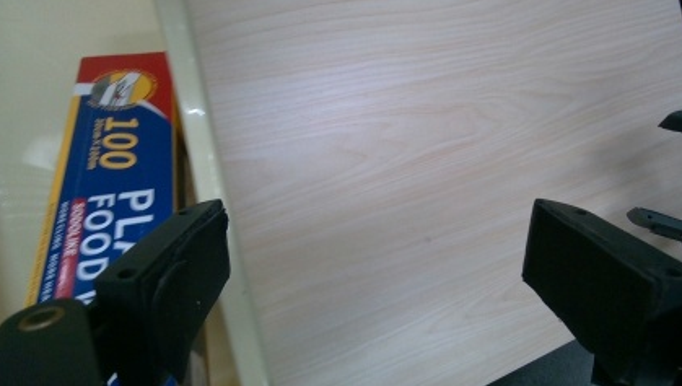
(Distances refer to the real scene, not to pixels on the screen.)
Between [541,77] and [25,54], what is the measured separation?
43.4cm

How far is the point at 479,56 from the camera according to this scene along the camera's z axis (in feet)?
1.10

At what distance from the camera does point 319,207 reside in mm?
288

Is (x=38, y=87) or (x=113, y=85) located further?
(x=38, y=87)

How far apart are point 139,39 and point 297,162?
0.475ft

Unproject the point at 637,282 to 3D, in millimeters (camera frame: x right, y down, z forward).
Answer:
(55, 16, 64)

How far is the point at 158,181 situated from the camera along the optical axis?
165 millimetres

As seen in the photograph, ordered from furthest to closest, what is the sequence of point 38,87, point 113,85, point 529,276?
point 38,87 > point 113,85 > point 529,276

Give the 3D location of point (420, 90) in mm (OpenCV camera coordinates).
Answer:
(72, -93, 318)

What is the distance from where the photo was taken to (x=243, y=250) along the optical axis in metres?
0.27

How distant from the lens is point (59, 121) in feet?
0.78

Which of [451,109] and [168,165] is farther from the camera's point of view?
[451,109]

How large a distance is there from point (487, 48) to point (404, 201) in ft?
0.57

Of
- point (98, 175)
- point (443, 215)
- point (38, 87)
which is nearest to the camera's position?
point (98, 175)

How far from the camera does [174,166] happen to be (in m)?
0.17

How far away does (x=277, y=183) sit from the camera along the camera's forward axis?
0.917ft

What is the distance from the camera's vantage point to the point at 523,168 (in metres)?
0.34

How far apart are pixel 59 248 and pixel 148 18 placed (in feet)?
0.63

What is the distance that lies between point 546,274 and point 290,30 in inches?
10.52

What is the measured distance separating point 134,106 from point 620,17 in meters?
0.49

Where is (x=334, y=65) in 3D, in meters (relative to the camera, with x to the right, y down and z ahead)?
(-0.006, -0.107, 0.297)

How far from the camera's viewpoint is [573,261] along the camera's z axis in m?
0.08
